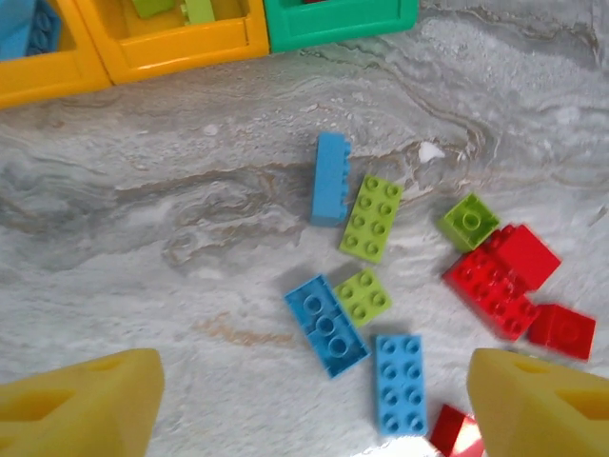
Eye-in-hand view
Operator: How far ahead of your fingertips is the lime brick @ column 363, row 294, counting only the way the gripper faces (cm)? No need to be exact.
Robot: 15
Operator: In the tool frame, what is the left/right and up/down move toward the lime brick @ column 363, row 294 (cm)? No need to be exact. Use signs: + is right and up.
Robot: (3, -8)
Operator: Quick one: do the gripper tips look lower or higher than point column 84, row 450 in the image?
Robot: higher
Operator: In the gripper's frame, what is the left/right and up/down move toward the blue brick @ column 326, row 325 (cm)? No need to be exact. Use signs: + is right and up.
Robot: (1, -10)
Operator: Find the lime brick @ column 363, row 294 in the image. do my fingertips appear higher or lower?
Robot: lower
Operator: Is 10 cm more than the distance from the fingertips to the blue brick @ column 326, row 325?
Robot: no
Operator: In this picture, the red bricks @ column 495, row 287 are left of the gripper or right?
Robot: right
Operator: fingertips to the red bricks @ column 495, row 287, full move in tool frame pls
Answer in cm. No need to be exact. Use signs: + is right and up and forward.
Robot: (13, -8, 16)
